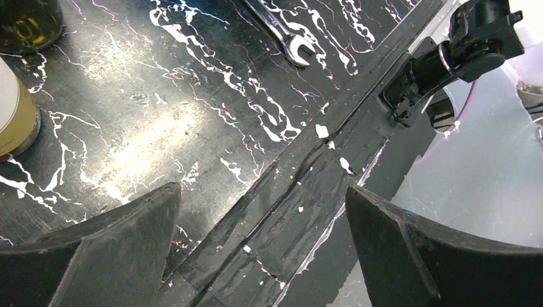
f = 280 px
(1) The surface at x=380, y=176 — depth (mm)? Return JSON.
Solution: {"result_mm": 379}
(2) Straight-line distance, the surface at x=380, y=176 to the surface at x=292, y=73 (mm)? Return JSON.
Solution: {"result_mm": 183}
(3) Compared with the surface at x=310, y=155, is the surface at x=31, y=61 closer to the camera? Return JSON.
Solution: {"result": true}
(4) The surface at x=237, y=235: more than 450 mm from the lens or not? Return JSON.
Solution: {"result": false}
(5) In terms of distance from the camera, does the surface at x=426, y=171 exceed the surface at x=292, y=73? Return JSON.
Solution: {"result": true}
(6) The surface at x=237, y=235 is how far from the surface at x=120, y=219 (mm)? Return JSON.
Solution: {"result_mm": 211}
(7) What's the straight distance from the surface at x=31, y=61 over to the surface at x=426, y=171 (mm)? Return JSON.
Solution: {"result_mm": 499}
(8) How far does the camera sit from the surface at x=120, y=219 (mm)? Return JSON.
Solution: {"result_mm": 93}
